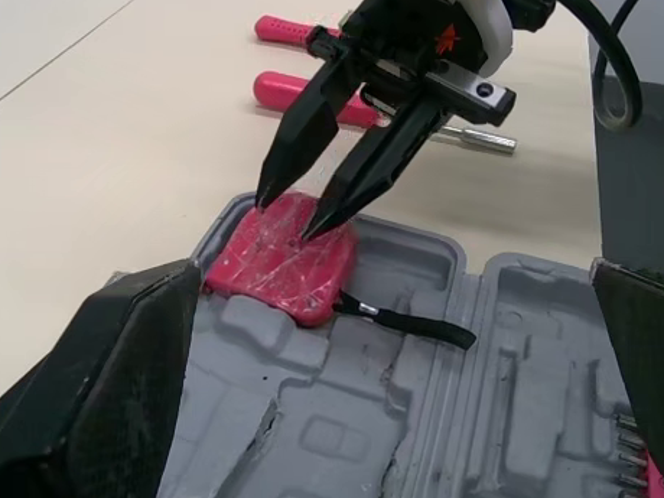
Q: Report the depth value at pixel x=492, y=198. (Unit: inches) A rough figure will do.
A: Estimated at 13 inches.
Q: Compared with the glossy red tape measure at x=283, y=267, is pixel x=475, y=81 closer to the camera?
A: Yes
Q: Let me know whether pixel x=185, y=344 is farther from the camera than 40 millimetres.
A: Yes
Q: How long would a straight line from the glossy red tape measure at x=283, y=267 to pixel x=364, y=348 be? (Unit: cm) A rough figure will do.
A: About 5 centimetres.
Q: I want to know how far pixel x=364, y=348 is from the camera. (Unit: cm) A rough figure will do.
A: I'd estimate 24 centimetres.
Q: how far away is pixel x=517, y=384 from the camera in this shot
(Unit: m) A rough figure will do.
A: Approximately 0.22 metres.
